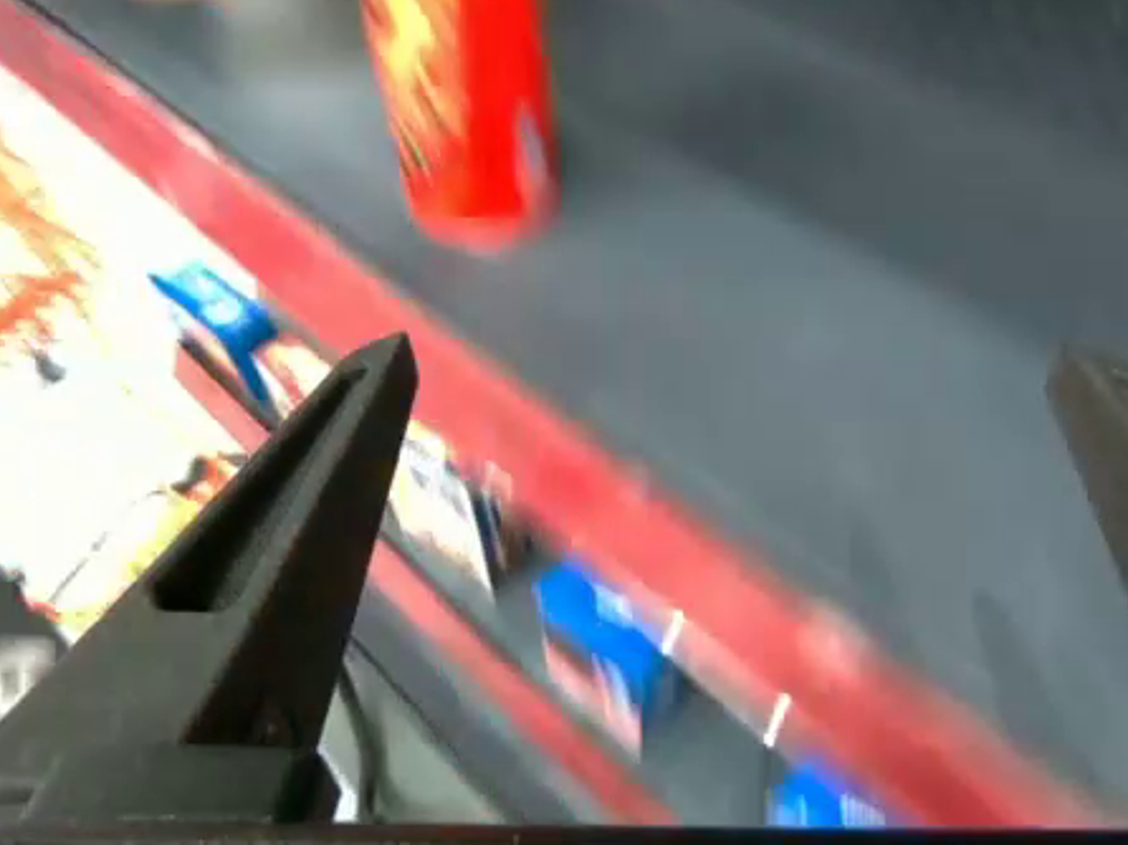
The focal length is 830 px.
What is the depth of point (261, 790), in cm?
6.1
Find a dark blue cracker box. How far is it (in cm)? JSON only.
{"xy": [613, 669], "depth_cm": 52.0}
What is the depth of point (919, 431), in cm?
29.3
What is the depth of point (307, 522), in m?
0.086
